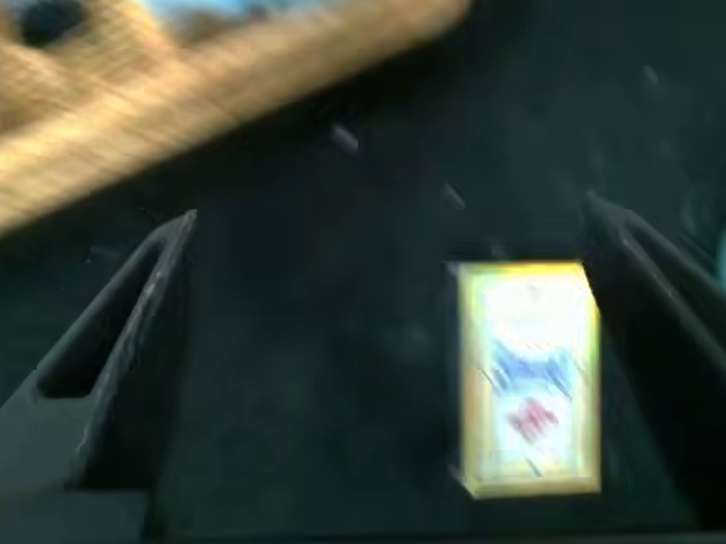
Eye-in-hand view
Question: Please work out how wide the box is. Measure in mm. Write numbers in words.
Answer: sixty-five millimetres

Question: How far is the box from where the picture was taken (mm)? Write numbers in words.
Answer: two hundred thirty-eight millimetres

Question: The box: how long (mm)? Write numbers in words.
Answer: one hundred four millimetres

